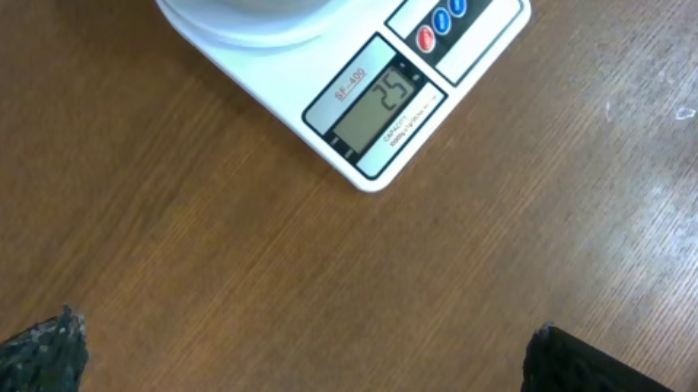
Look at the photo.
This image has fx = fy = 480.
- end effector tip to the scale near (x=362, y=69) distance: 0.20 m
